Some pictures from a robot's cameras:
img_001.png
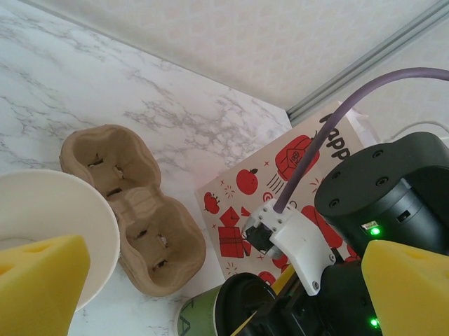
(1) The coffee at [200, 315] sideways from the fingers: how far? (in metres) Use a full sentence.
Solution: The off-center distance of the coffee at [200, 315] from the gripper centerline is 0.028 m to the left.
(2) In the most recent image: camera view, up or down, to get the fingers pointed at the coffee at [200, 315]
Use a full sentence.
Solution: In the camera picture, the vertical way to aim at the coffee at [200, 315] is down.
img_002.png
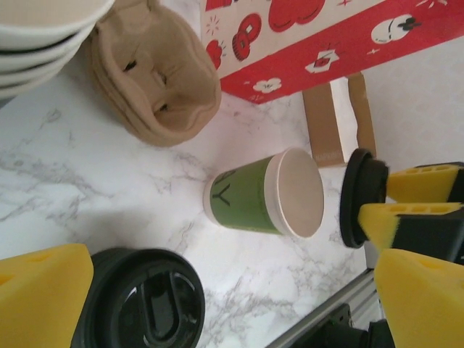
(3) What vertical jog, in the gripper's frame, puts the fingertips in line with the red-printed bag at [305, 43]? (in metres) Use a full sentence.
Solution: For the arm to point straight at the red-printed bag at [305, 43], its up/down shift in the gripper's own frame is 0.047 m up.
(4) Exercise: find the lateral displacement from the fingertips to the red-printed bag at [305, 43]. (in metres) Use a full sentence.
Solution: The side offset from the fingertips to the red-printed bag at [305, 43] works out to 0.066 m to the right.
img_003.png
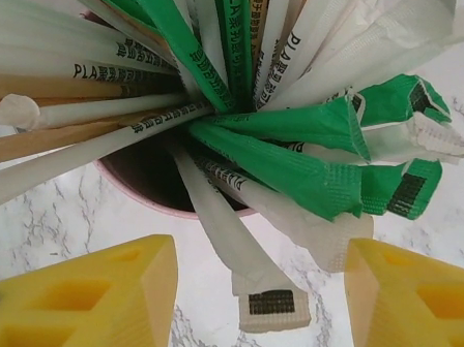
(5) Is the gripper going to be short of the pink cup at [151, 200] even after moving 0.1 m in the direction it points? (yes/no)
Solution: No
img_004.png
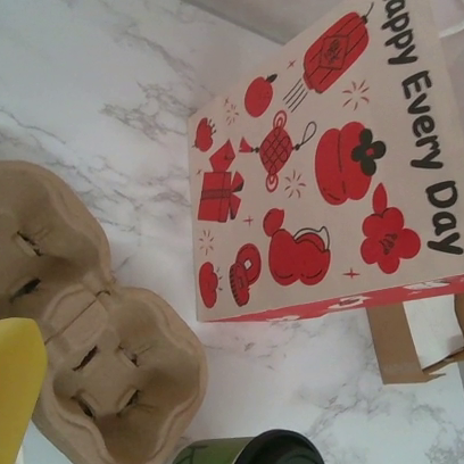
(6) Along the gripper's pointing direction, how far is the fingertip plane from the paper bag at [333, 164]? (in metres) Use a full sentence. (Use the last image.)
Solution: Ignoring sideways offset, the paper bag at [333, 164] is ahead of the fingertips along the gripper's axis by 0.215 m.
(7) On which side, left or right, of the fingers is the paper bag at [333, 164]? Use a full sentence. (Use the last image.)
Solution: To bring the tool in line with the paper bag at [333, 164], nudge it right.
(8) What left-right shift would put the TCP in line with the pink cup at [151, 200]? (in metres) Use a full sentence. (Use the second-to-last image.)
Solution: The side offset from the fingertips to the pink cup at [151, 200] works out to 0.040 m to the left.
